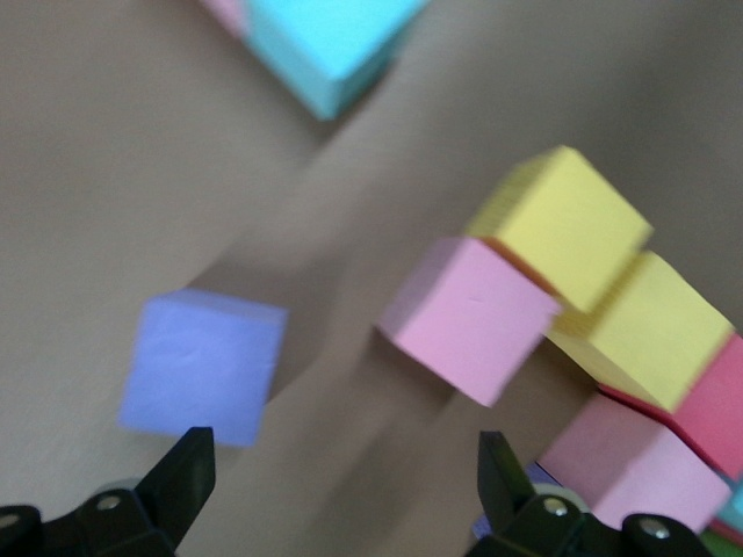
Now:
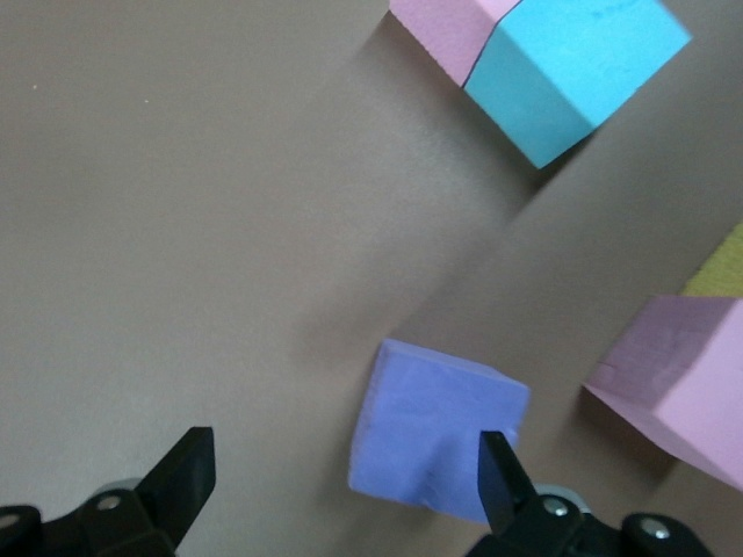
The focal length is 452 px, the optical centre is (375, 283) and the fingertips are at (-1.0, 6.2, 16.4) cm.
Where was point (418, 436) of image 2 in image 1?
[182, 373]
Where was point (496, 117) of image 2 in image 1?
[272, 70]
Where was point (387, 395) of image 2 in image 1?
[147, 337]
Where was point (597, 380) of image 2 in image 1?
[381, 317]
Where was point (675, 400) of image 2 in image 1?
[414, 330]
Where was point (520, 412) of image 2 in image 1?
[274, 346]
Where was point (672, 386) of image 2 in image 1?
[413, 318]
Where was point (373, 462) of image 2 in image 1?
[141, 399]
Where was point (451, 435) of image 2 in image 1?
[212, 370]
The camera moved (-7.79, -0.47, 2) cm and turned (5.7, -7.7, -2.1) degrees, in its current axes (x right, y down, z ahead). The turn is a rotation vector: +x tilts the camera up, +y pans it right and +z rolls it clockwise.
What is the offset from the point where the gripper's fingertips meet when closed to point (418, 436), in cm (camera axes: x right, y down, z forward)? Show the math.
Same point in image 1: (182, 373)
Lens distortion: small
Without the rotation = (182, 373) rotated by (-5.7, 7.7, 2.1) degrees = (243, 409)
Shift in x = 243 − 418 = -175 px
Pixels from centre = 243 − 375 = -132 px
Depth = (focal length × move right − pixels from centre × move ahead) / shift = (452 × (-7.79) − (-132) × 2) / (-175) = (-3521.08 − (-264)) / (-175) = -3257.08 / (-175) = 18.6 cm
Right of the camera = (x − centre x) × depth / focal length = (418 − 375) × 18.6 / 452 = 1.8 cm
Down from the camera = (y − centre y) × depth / focal length = (436 − 283) × 18.6 / 452 = 6.3 cm
Offset = (right, down, depth) − fingertips = (1.8, 6.3, 18.6) − (-1.0, 6.2, 16.4) = (2.8, 0.1, 2.2) cm
Is that point where the fingertips would close? no
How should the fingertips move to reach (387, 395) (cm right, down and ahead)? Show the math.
Same point in image 1: (147, 337)
Lens distortion: small
Without the rotation = (147, 337) rotated by (-5.7, 7.7, 2.1) degrees = (213, 372)
Shift in x = 213 − 387 = -174 px
Pixels from centre = 213 − 375 = -162 px
Depth = (focal length × move right − pixels from centre × move ahead) / shift = (452 × (-7.79) − (-162) × 2) / (-174) = (-3521.08 − (-324)) / (-174) = -3197.08 / (-174) = 18.4 cm
Right of the camera = (x − centre x) × depth / focal length = (387 − 375) × 18.4 / 452 = 0.5 cm
Down from the camera = (y − centre y) × depth / focal length = (395 − 283) × 18.4 / 452 = 4.6 cm
Offset = (right, down, depth) − fingertips = (0.5, 4.6, 18.4) − (-1.0, 6.2, 16.4) = (1.5, -1.6, 2.0) cm
Is that point where the fingertips would close? no
